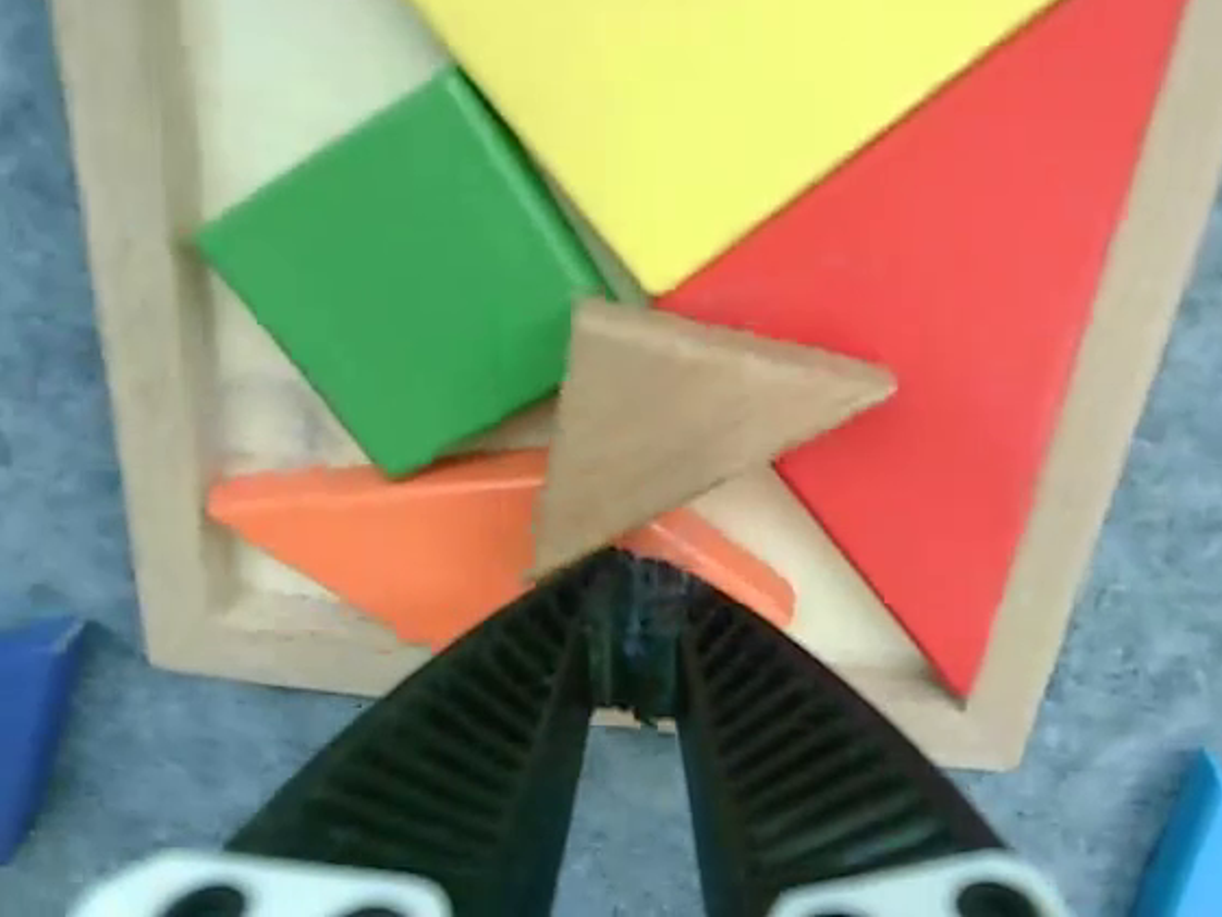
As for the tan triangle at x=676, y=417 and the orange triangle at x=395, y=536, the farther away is the orange triangle.
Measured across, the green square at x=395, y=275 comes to 0.035 m.
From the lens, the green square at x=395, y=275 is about 0.108 m away.
